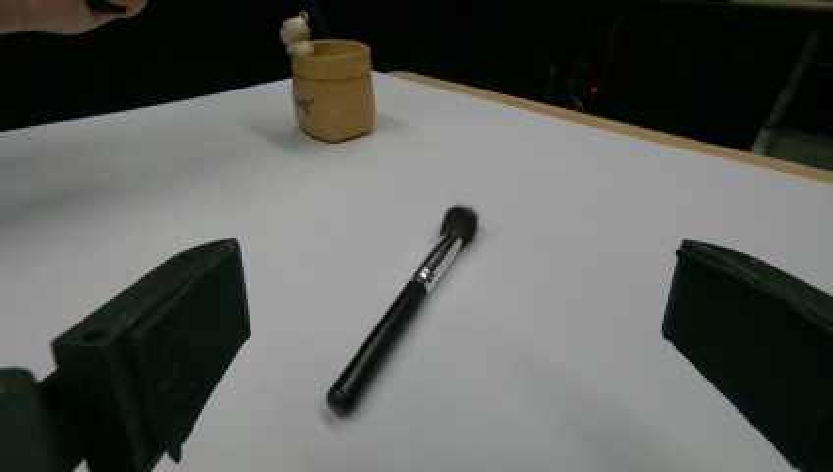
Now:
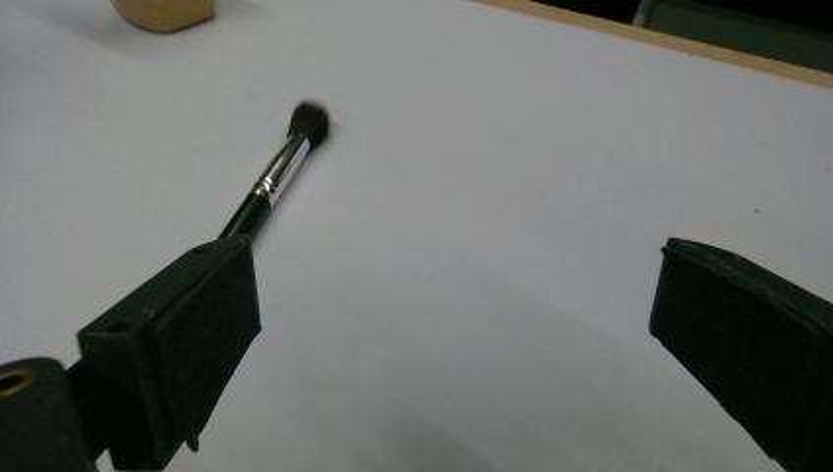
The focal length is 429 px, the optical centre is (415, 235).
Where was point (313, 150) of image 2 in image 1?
[462, 250]
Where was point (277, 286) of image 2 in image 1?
[435, 374]
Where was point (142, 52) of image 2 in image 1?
[314, 155]
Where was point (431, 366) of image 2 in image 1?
out of view
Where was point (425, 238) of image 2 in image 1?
[580, 347]
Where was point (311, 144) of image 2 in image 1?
[462, 243]
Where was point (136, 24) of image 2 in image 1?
[310, 134]
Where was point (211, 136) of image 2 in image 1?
[370, 228]
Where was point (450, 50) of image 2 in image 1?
[585, 169]
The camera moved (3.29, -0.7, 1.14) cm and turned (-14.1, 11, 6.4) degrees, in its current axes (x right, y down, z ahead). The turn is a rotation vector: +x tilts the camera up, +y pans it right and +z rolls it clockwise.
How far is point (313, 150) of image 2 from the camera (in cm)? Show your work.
Match in image 1: (462, 250)
Lens distortion: small
Corrected for the turn = (462, 250) rotated by (14.1, -11, -6.4) degrees = (375, 142)
Disparity in x = 375 - 313 = 62 px
Pixels from centre = 375 - 415 = -40 px
Depth = (focal length * move right - pixels from centre * move ahead) / disparity = (429 * 3.29 - (-40) * 1.14) / 62 = (1411.41 - (-45.6)) / 62 = 1457.01 / 62 = 23.5 cm
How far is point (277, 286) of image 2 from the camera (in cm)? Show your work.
Match in image 1: (435, 374)
Lens distortion: small
Corrected for the turn = (435, 374) rotated by (14.1, -11, -6.4) degrees = (362, 266)
Disparity in x = 362 - 277 = 85 px
Pixels from centre = 362 - 415 = -53 px
Depth = (focal length * move right - pixels from centre * move ahead) / disparity = (429 * 3.29 - (-53) * 1.14) / 85 = (1411.41 - (-60.42)) / 85 = 1471.83 / 85 = 17.3 cm
